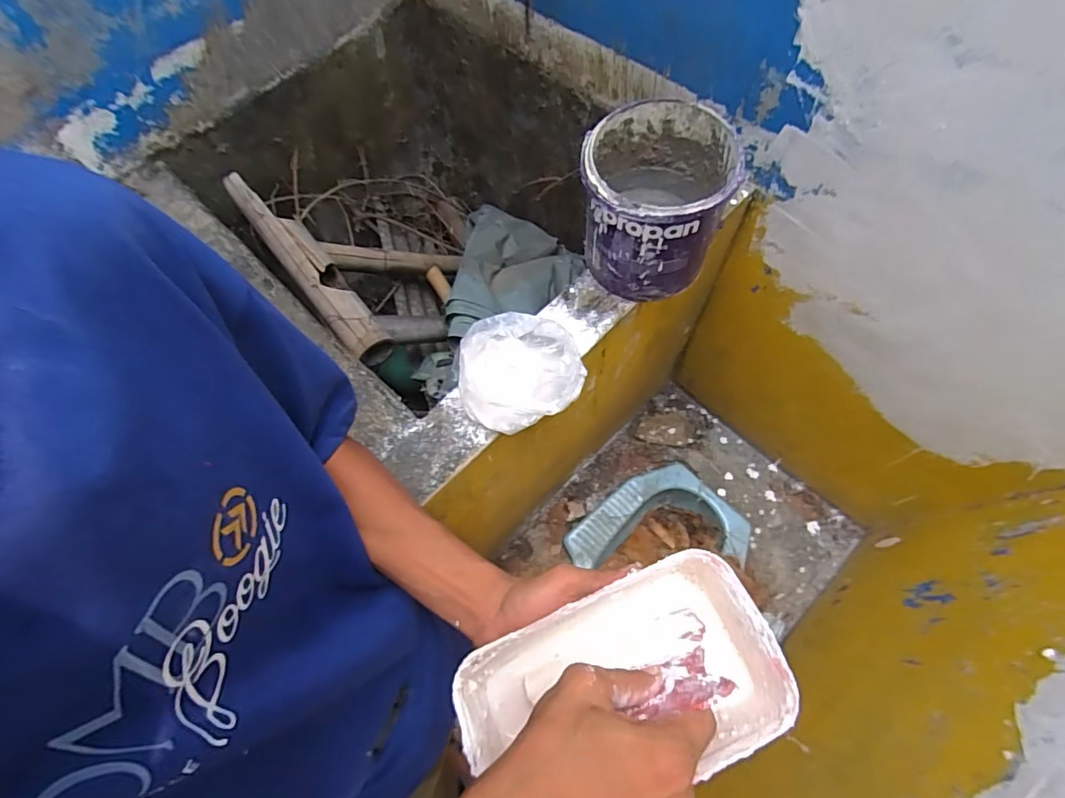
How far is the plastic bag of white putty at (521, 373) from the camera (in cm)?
66.8
